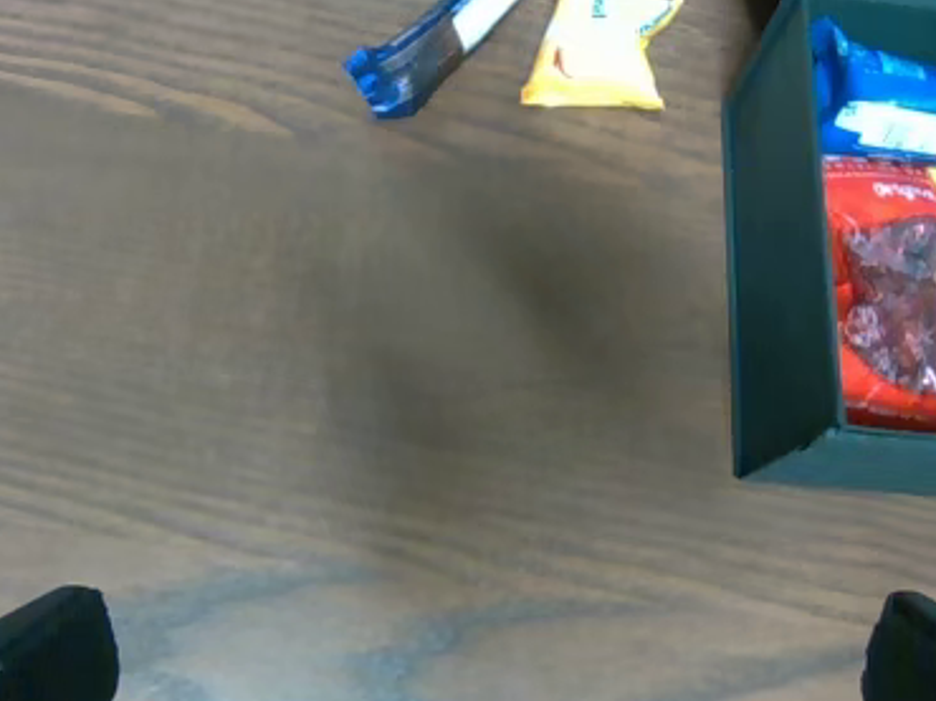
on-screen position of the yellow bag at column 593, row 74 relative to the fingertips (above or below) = above
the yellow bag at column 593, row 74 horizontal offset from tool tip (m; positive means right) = +0.048
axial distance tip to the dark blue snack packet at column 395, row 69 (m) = 0.300
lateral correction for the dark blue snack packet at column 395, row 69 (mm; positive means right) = -38
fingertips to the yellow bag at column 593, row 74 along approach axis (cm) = 31.0
